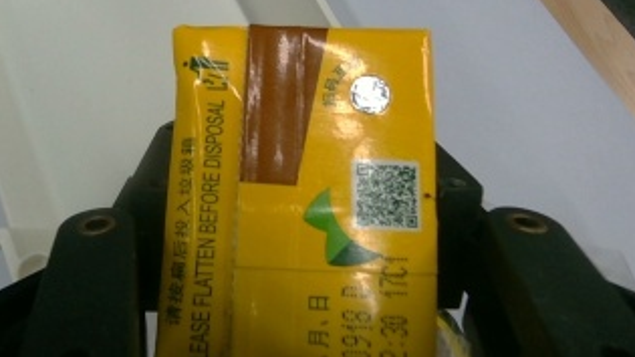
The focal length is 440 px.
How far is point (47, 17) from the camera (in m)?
0.31
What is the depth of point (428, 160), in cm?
7.4
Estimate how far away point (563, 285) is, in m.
0.06
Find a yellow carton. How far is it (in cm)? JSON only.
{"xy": [319, 311], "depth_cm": 7.0}
